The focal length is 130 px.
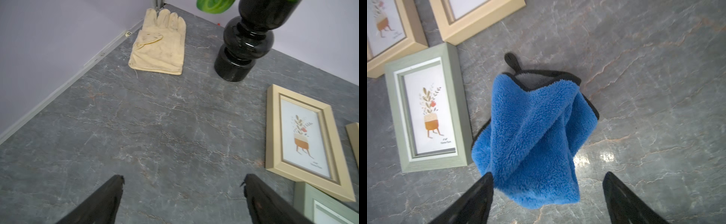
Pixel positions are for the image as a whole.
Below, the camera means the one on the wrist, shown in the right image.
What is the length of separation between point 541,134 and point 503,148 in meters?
0.033

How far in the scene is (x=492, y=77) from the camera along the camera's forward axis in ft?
0.697

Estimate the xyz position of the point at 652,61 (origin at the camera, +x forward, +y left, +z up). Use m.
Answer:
(0.171, -0.144, 0.062)

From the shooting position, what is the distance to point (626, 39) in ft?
0.574

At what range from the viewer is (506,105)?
12.0cm

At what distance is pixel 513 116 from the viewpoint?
0.384ft

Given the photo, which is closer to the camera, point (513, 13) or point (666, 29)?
point (666, 29)

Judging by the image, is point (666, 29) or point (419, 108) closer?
point (666, 29)

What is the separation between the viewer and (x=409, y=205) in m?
0.261

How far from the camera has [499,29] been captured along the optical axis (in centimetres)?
20.6

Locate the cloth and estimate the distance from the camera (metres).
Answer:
(534, 136), 0.109 metres

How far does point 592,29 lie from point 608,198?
0.632 ft

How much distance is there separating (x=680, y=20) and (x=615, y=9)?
8.3cm

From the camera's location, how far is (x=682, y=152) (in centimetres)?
16.9

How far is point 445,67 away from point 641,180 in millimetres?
345

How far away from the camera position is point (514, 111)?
121 mm

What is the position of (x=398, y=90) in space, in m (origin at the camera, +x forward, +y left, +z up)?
(0.225, 0.264, 0.033)

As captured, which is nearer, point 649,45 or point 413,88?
point 649,45
